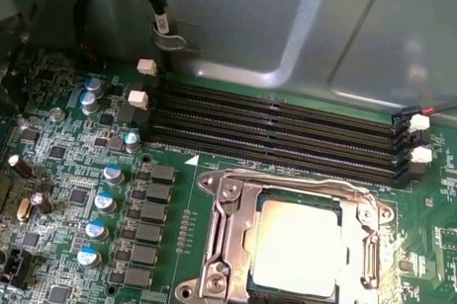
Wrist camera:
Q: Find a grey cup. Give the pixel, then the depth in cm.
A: This image doesn't seem to have a grey cup in it.
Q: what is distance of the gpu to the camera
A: I don't see any gpu in this image.
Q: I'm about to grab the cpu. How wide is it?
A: 4.1 centimetres
